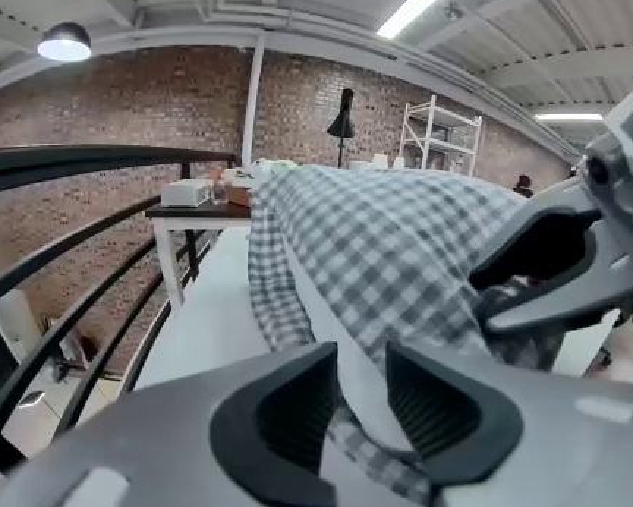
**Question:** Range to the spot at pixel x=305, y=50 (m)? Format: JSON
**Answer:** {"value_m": 2.2}

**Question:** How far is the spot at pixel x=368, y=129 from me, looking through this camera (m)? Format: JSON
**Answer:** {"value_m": 2.8}

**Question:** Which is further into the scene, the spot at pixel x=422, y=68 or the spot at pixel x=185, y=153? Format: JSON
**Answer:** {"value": "spot at pixel x=422, y=68"}

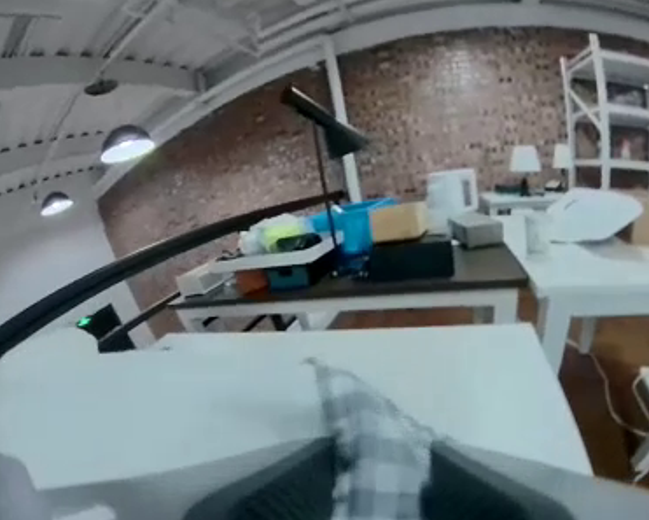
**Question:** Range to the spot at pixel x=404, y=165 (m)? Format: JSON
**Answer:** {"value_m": 2.5}

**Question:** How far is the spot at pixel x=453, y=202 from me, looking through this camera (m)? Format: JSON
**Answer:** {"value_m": 1.0}

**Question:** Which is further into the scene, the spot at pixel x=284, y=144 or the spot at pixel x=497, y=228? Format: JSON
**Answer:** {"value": "spot at pixel x=284, y=144"}

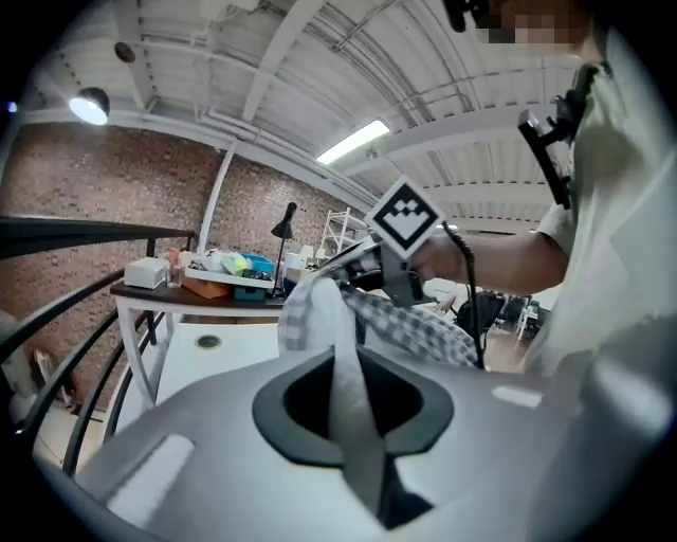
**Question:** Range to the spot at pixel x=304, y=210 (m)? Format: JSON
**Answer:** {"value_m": 3.0}

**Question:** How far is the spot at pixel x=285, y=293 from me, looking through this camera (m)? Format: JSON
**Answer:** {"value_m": 0.8}

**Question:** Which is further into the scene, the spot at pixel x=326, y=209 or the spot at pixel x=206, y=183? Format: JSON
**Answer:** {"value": "spot at pixel x=326, y=209"}

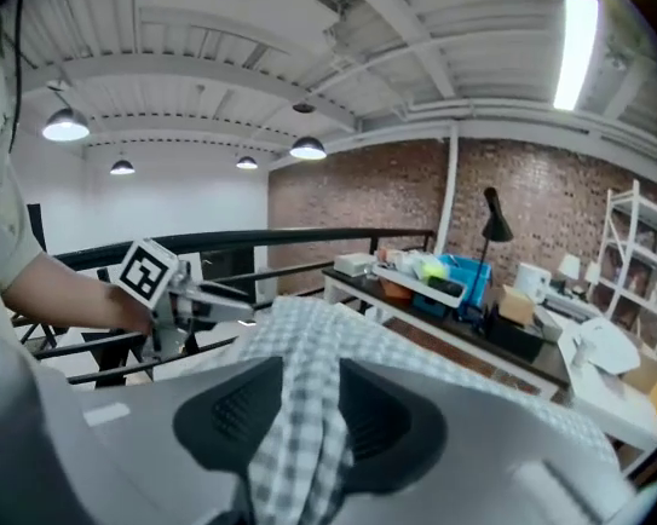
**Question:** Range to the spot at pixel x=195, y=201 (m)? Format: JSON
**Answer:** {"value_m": 4.6}

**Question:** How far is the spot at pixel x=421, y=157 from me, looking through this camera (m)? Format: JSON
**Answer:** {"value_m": 2.5}

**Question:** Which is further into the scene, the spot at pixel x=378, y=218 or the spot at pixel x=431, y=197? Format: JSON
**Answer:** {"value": "spot at pixel x=378, y=218"}

